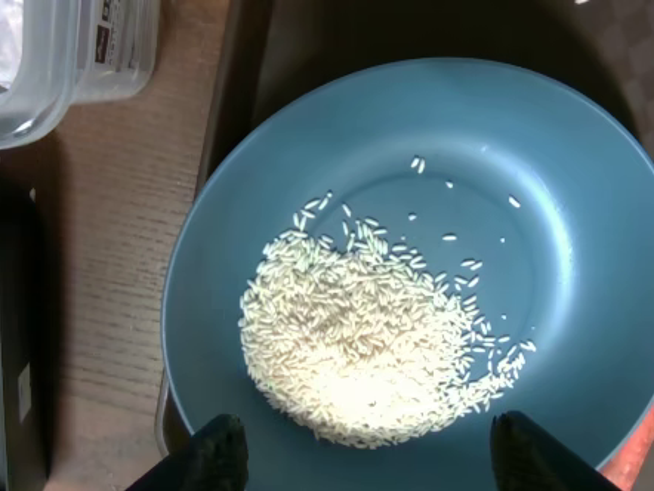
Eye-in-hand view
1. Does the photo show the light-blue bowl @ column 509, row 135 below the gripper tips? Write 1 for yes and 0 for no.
0
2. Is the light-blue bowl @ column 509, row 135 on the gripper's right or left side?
right
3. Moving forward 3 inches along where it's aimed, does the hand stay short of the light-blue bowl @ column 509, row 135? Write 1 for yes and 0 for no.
1
